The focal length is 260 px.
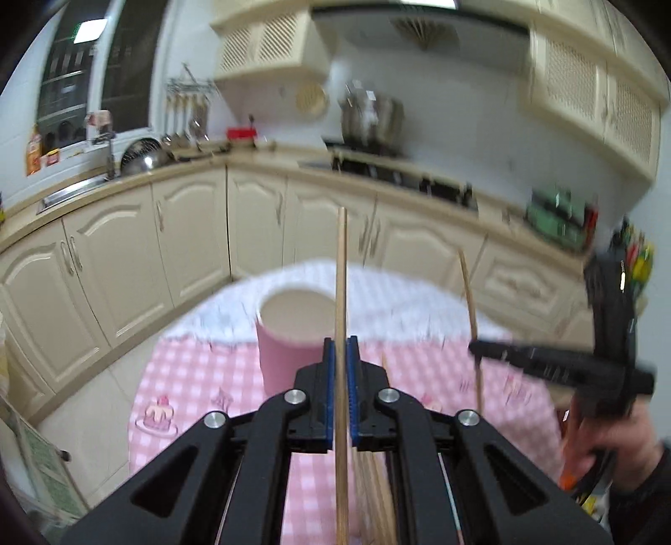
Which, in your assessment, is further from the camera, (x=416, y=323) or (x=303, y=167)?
(x=303, y=167)

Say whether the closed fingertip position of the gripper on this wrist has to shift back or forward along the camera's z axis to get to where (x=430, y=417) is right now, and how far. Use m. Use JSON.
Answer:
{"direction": "back", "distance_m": 0.064}

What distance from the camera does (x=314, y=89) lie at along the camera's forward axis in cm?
125.1

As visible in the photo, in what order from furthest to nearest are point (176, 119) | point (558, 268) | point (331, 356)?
point (176, 119), point (558, 268), point (331, 356)

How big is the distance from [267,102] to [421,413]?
196.9 centimetres

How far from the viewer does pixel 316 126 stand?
140.8cm

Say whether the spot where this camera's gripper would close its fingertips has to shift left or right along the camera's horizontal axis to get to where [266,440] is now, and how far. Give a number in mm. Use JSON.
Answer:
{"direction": "left", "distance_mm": 19}

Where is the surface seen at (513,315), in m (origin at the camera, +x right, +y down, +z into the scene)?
(0.654, 0.131, 0.796)

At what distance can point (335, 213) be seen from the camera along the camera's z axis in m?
0.981

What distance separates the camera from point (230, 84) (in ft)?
4.409

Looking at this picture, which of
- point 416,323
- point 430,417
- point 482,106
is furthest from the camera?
point 482,106

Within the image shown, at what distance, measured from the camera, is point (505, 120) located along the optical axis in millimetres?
907

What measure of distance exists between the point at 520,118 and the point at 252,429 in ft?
4.901

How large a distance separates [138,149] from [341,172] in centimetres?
105.0

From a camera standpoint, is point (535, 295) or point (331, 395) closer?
point (331, 395)

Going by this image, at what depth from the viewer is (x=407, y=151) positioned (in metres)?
1.247

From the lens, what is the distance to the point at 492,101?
0.891 meters

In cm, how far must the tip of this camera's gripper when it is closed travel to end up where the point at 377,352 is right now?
21.7

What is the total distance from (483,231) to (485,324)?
46.5 centimetres

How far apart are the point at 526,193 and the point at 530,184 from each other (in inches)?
2.21

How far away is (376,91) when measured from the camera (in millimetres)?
1150

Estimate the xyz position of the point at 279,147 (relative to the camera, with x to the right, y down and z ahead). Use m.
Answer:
(-0.400, -0.916, 1.579)

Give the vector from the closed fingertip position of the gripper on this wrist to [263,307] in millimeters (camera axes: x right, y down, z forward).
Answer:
(-65, -11, 89)

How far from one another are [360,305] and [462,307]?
20.0 centimetres

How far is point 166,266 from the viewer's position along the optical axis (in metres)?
1.038

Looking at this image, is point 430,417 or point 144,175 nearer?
point 430,417

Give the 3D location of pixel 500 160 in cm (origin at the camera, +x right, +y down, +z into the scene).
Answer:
(82.7, -61.1, 102.3)
